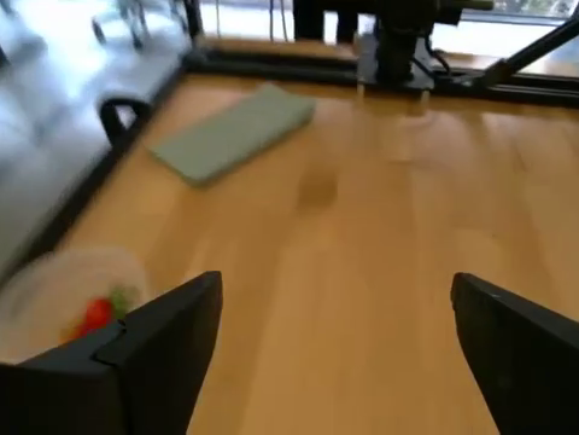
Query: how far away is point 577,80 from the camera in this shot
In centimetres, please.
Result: ~66 centimetres
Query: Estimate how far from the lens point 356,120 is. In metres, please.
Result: ~0.62 metres
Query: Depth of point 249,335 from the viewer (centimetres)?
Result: ~36 centimetres
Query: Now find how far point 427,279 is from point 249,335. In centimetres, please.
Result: ~19 centimetres
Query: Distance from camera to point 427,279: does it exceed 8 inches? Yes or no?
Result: Yes
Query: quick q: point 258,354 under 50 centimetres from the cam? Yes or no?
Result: Yes
